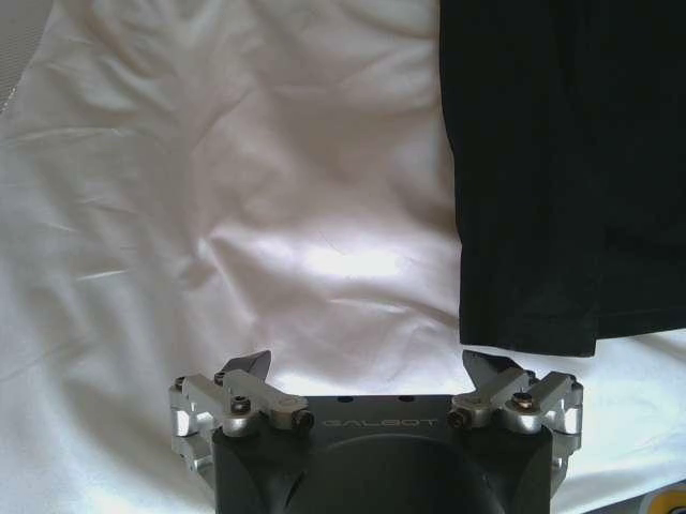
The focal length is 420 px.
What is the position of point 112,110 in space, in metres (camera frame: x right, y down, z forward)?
(-0.173, -0.114, 0.311)

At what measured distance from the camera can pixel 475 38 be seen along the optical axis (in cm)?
27.3

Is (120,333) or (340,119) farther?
(340,119)

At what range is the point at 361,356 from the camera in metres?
0.230

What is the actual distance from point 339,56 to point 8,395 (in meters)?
0.281

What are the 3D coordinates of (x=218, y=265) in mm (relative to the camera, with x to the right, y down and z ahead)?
(-78, 1, 260)

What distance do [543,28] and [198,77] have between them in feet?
0.857

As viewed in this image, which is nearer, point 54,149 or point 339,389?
point 339,389

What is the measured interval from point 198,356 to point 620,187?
0.252 metres

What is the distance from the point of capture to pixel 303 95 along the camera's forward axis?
28.5cm

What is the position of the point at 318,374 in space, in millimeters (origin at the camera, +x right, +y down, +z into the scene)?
(-14, 60, 228)

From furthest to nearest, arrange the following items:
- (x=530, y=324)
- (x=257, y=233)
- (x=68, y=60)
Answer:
(x=68, y=60) > (x=257, y=233) > (x=530, y=324)

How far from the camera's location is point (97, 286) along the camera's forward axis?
0.235 m

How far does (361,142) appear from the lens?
0.861 ft

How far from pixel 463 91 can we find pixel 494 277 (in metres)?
0.121

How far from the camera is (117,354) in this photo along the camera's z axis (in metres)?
0.220

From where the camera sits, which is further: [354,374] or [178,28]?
[178,28]

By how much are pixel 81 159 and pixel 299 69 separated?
16.0 cm

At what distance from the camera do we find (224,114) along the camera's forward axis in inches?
11.90

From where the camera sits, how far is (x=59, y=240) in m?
0.247

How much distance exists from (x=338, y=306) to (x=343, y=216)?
5.3cm

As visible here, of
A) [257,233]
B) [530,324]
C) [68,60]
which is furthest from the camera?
[68,60]

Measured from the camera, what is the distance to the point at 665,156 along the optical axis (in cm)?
23.4
